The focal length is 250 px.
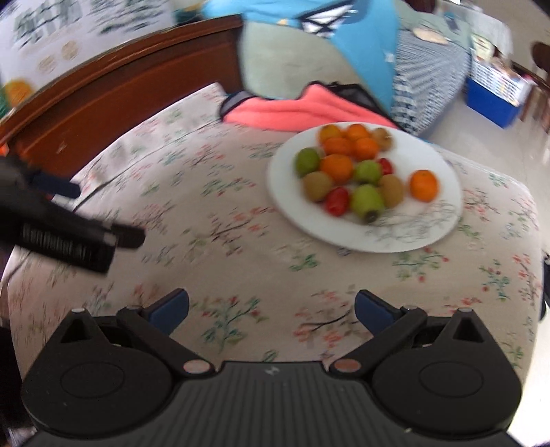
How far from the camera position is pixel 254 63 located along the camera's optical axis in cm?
44.1

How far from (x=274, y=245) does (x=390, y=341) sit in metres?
0.15

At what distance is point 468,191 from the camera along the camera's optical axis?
0.23m

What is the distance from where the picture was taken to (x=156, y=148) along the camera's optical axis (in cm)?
36.0

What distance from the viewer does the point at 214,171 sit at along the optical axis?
29.1 cm

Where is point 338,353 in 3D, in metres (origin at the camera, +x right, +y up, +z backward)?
(0.044, -0.080, -0.149)

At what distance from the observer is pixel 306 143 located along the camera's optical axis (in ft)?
0.95

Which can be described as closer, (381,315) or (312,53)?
(381,315)

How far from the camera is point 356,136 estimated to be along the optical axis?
0.26m

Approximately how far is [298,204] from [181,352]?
0.591ft

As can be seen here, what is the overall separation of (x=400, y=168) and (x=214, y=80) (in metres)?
0.39

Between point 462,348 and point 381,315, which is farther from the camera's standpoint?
point 381,315

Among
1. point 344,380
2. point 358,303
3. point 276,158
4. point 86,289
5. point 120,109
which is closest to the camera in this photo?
point 344,380

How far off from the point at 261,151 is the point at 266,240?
14.8 cm

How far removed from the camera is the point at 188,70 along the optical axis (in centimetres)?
37.7

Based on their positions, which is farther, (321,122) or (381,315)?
(321,122)

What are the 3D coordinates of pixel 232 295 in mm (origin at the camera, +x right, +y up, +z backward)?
(-29, -47, -184)

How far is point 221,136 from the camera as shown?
0.35 metres

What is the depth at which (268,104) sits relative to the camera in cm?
33.4

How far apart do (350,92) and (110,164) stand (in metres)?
0.37

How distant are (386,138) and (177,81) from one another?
355 mm

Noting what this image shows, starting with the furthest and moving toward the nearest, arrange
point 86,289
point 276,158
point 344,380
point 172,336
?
1. point 276,158
2. point 86,289
3. point 172,336
4. point 344,380

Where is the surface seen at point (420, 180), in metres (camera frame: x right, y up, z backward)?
(0.140, 0.047, -0.207)
